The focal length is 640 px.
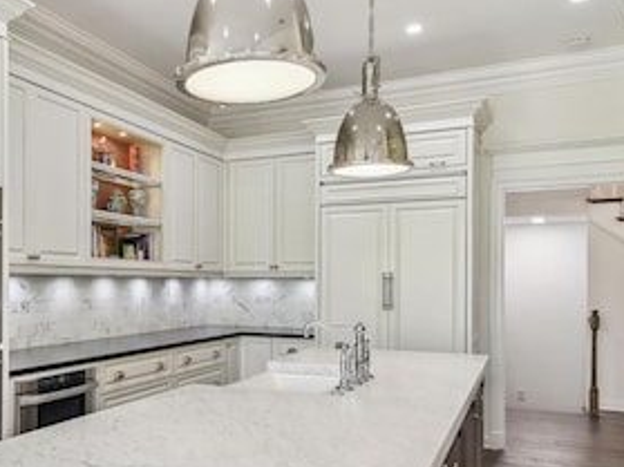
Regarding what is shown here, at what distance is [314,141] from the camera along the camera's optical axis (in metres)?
5.38

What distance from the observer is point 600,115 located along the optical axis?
5.12 meters

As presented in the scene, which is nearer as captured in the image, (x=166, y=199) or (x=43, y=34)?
(x=43, y=34)

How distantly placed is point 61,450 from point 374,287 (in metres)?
3.66

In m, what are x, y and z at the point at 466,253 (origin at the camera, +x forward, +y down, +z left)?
(4.71, 0.15, -1.02)

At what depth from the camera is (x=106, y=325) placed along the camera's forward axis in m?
4.45

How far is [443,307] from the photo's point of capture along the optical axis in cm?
473

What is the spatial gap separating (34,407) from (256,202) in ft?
9.68

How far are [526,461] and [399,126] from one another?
3272 mm

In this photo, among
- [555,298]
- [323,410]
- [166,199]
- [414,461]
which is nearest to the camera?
[414,461]

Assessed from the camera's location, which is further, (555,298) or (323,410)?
(555,298)

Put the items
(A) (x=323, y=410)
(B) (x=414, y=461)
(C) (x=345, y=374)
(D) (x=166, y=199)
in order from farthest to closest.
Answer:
(D) (x=166, y=199) > (C) (x=345, y=374) > (A) (x=323, y=410) > (B) (x=414, y=461)

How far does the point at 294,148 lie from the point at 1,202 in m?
3.04

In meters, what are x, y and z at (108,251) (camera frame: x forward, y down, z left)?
(4.30, 0.12, 1.42)

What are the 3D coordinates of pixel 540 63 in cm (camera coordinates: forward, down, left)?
(516, -122, -160)

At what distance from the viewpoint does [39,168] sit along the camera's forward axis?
134 inches

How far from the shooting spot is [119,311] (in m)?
4.62

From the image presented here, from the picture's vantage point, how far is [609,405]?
7044mm

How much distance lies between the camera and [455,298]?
471 centimetres

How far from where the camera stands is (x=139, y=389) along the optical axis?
3799mm

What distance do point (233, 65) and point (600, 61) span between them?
4.05 metres

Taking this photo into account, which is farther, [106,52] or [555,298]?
[555,298]

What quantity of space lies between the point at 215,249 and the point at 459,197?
1.97 metres
